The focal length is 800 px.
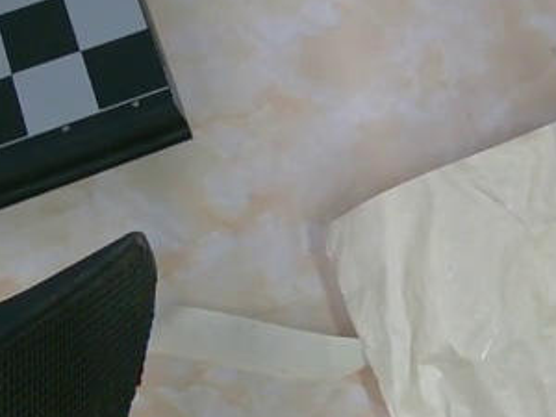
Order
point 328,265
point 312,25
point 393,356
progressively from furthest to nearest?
point 312,25
point 328,265
point 393,356

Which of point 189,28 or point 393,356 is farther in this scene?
point 189,28

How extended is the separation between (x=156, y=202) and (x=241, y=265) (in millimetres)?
57

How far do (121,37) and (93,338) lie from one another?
1.055 ft

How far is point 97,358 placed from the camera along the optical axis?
12.5cm

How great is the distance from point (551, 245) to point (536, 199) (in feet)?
0.08

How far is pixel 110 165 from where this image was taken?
0.44 meters

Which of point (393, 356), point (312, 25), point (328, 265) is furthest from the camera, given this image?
point (312, 25)

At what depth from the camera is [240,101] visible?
446mm

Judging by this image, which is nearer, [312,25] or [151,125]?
[151,125]

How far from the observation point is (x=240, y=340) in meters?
0.41

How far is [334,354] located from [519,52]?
195 millimetres

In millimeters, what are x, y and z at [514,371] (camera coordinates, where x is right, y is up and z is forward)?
(117, -80, 388)

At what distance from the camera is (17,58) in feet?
1.39

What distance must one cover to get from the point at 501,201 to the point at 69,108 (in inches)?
8.61

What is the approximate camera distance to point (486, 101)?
42.9 cm

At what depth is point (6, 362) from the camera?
0.10 metres

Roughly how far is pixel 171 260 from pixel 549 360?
0.20m

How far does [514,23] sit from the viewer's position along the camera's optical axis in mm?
440

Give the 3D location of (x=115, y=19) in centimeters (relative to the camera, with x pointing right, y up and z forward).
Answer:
(-8.2, 9.8, 42.4)

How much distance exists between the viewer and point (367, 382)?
1.309 ft

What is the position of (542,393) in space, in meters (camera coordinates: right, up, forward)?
(0.129, -0.091, 0.385)

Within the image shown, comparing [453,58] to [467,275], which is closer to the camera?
[467,275]
